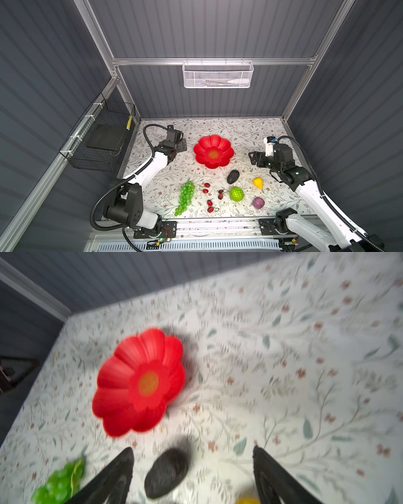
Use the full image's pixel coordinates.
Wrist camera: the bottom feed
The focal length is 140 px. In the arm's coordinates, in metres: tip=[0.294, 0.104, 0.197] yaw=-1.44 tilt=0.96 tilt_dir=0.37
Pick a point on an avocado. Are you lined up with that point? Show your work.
Avocado: at (167, 472)
Where the gripper would land if it went straight down: (227, 451)
Gap right in the picture ≈ -0.092 m
Gap up in the picture ≈ -0.028 m
Picture right, in the arm's axes = (cos(yaw), sin(yaw)) = (cos(-1.44), sin(-1.44)) = (0.130, -0.991)
Picture up, in the arm's axes = (-sin(yaw), cos(yaw)) = (0.991, 0.130)
Move = gap right * picture right + gap up * picture up = -0.092 * (0.130, -0.991) + (-0.028) * (0.991, 0.130) = (-0.040, 0.088) m
New position = tip + move = (0.294, 0.104) + (-0.040, 0.088) = (0.254, 0.192) m
Distance to move = sqrt((-0.040)^2 + 0.088^2) = 0.097 m
Lined up (within 0.02 m)? 0.097 >= 0.02, so no
